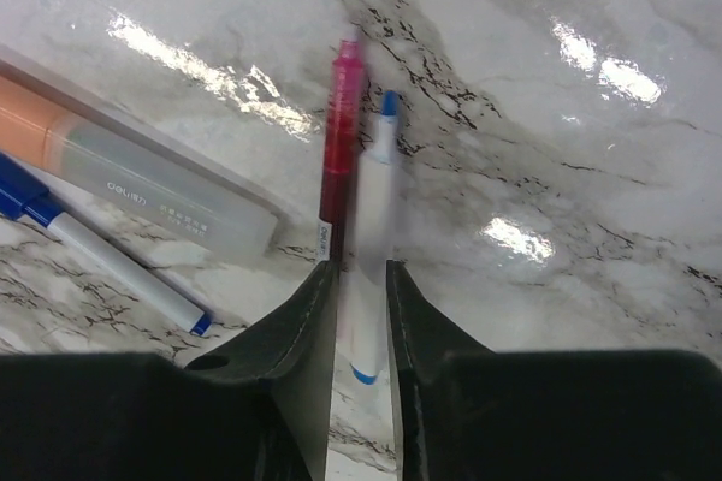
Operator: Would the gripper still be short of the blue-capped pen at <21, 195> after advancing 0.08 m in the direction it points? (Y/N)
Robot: N
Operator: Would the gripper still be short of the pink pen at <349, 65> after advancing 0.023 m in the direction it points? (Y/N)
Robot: Y
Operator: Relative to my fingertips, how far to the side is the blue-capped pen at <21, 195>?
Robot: Something like 12.7 cm to the left.
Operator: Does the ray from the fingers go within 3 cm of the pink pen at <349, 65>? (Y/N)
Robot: N
